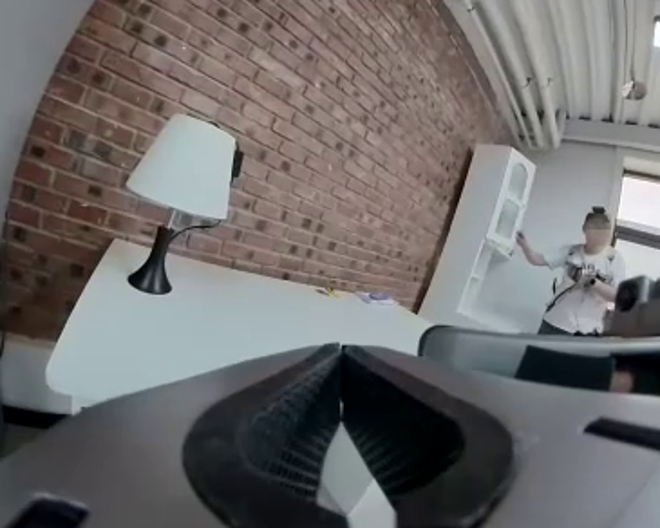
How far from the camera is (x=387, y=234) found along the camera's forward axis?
4.924ft

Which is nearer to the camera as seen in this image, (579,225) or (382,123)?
(382,123)

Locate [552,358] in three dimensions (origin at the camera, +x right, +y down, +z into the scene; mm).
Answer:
(77, 37, 80)

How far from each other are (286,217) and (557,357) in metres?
1.03

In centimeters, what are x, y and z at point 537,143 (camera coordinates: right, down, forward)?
(223.0, -119.5, 227.2)

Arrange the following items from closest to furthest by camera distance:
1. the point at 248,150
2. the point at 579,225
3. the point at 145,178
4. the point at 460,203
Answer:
the point at 145,178
the point at 248,150
the point at 460,203
the point at 579,225

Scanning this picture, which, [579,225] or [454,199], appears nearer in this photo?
[454,199]

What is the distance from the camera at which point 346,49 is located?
3.026 ft

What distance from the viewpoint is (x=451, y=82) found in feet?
4.70

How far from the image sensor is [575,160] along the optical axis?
215.7 cm

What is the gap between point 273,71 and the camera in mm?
798

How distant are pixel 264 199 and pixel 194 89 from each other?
1.473ft

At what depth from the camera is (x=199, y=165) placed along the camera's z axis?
0.46m

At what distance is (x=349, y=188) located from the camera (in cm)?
121.2

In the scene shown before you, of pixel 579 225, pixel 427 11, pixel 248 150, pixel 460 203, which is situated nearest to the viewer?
pixel 248 150

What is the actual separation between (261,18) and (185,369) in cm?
103.0

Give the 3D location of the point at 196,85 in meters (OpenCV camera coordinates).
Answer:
(-0.421, -0.527, 0.677)

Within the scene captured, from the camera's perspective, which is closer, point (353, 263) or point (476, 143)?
point (353, 263)

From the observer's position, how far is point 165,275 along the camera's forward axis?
57.1 centimetres

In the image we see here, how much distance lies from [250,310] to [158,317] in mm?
250

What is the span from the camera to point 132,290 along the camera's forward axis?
510mm

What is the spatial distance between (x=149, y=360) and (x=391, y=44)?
150.3cm

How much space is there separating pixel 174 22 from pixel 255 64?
0.30 metres
